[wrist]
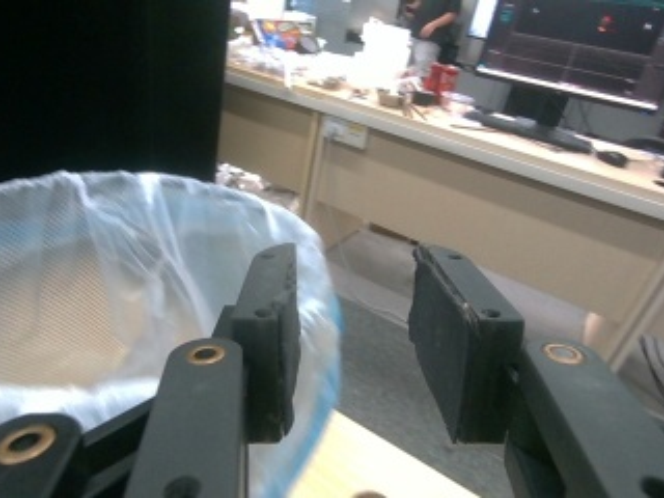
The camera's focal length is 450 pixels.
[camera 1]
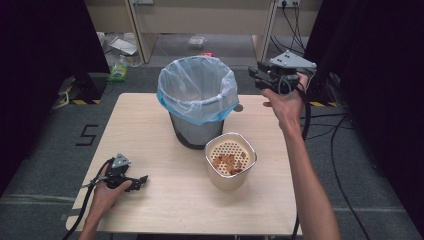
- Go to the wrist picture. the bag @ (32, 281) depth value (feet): 1
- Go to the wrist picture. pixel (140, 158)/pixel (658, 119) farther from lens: pixel (658, 119)
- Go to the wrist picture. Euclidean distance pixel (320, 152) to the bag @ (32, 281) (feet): 5
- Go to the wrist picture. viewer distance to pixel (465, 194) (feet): 5
